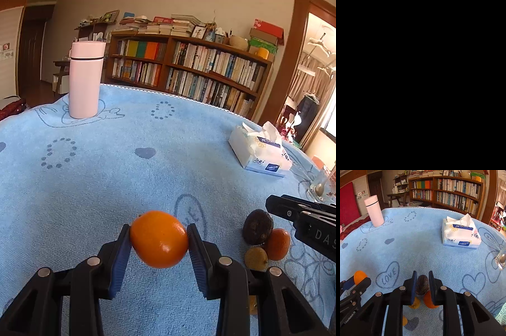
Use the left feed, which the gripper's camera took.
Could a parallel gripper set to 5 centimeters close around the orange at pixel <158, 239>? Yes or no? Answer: yes
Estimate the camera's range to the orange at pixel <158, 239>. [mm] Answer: 100 millimeters
